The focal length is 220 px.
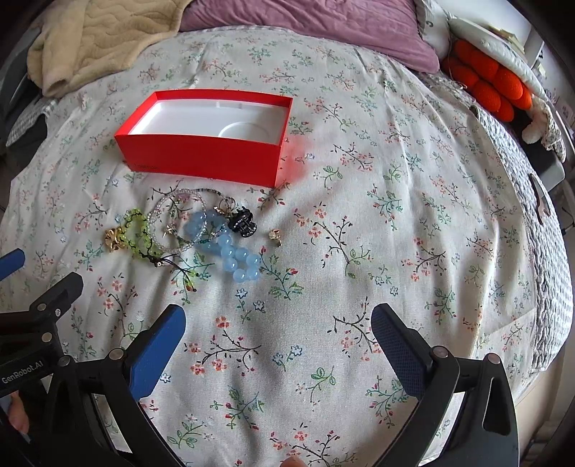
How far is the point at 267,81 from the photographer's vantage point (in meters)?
0.296

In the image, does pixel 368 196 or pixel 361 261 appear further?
pixel 368 196

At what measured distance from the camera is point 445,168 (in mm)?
257

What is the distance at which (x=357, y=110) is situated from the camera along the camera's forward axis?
0.927ft

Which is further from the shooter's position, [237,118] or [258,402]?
[237,118]

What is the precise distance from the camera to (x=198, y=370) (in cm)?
14.3

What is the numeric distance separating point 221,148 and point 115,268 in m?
0.153

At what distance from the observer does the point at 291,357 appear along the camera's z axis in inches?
6.03

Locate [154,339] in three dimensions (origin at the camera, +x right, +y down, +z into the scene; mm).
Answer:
(-51, 39, 72)

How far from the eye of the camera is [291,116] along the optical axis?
0.882 ft

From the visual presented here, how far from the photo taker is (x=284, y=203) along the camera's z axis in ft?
0.684

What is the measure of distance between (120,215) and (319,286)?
214mm

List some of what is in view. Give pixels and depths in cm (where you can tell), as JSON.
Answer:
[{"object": "black clip", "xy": [242, 223], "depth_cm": 19.1}, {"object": "open red box", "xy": [201, 158], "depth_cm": 18.9}, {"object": "beige blanket", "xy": [96, 39]}, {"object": "small gold earring", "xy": [274, 235], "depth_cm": 19.6}, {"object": "gold ornament", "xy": [114, 239], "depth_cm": 17.4}, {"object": "green bead bracelet", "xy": [138, 236]}]

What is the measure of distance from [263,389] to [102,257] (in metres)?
0.196

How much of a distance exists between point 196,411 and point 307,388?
0.091m

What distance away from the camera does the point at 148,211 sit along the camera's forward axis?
19.5 cm

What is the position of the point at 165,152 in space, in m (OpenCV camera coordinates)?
(-0.115, -0.089, 0.185)

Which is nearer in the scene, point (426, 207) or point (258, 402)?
point (258, 402)
